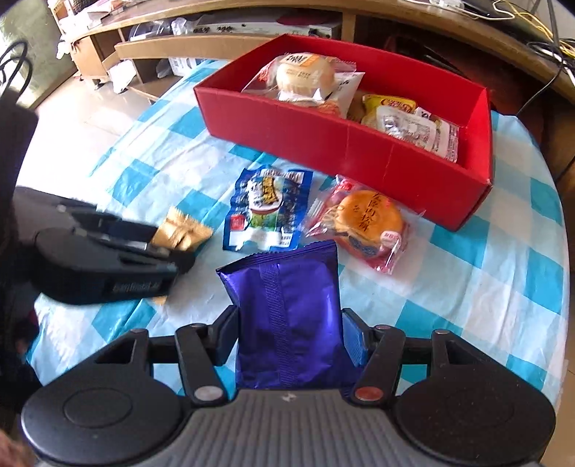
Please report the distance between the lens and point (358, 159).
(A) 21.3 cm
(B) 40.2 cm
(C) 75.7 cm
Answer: A
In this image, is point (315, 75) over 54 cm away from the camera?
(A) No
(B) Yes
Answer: A
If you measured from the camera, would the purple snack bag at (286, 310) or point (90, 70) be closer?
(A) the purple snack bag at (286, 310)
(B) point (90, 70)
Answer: A
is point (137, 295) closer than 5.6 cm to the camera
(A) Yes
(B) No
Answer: B
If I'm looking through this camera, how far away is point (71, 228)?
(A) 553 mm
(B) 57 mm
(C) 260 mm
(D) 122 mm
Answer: D
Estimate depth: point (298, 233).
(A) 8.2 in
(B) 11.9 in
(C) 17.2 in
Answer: A
